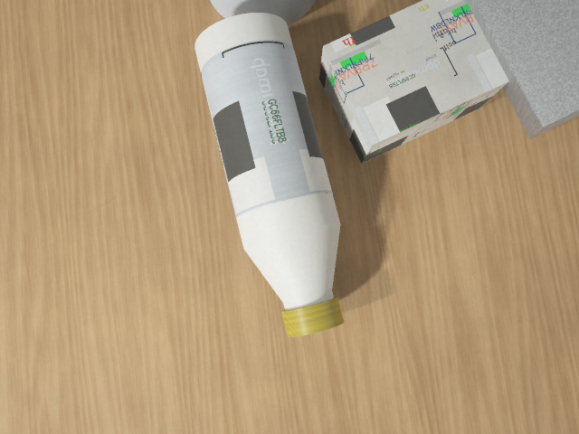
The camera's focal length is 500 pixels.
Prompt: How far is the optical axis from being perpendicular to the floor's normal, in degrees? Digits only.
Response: 84

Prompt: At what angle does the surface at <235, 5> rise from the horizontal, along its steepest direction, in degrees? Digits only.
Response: 89

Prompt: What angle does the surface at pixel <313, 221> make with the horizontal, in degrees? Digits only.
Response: 27

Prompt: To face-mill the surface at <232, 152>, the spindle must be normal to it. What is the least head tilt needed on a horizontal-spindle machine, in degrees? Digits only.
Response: 45

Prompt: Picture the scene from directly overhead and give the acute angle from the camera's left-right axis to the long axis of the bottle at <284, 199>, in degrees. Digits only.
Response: 76

